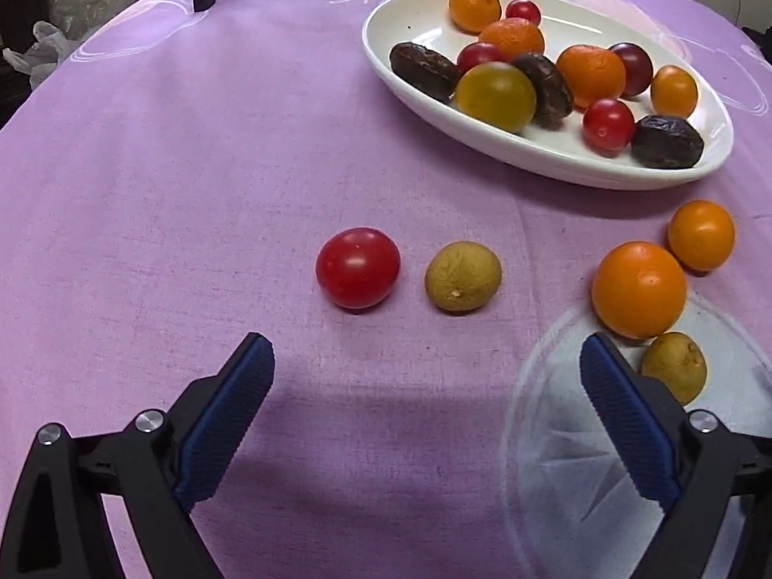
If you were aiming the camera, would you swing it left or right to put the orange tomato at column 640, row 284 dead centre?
right
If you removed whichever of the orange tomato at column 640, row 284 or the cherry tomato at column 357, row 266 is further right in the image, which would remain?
the cherry tomato
